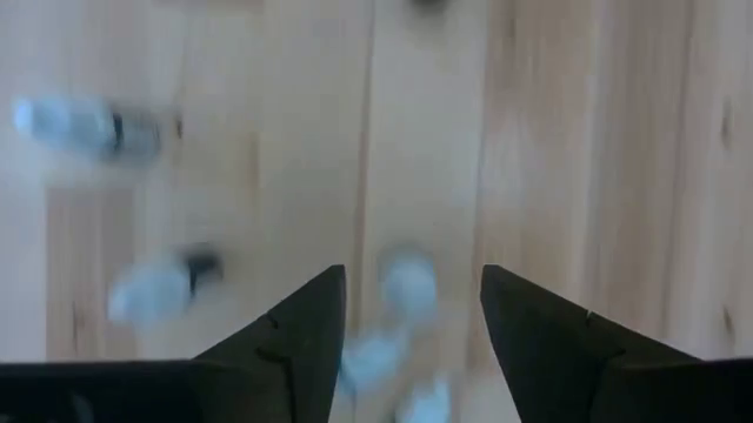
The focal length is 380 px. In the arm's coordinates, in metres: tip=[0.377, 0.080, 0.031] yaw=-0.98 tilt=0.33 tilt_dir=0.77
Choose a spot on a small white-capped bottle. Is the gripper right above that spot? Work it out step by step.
Small white-capped bottle: at (79, 125)
Going straight down, the gripper lands at: (411, 255)
Offset right in the picture ≈ -0.103 m
Offset up in the picture ≈ 0.045 m
Picture right, in the arm's axes = (cos(yaw), sin(yaw)) = (cos(-0.98), sin(-0.98)) = (0.557, -0.830)
Picture up, in the arm's axes = (-sin(yaw), cos(yaw)) = (0.830, 0.557)
Move = offset right · picture right + offset up · picture up = -0.103 · (0.557, -0.830) + 0.045 · (0.830, 0.557) = (-0.020, 0.111) m
Target = tip + move = (0.377, 0.080) + (-0.020, 0.111) = (0.357, 0.191) m
Length of the move = √((-0.020)² + 0.111²) = 0.113 m
Lined up (within 0.02 m)? 0.113 ≥ 0.02, so no
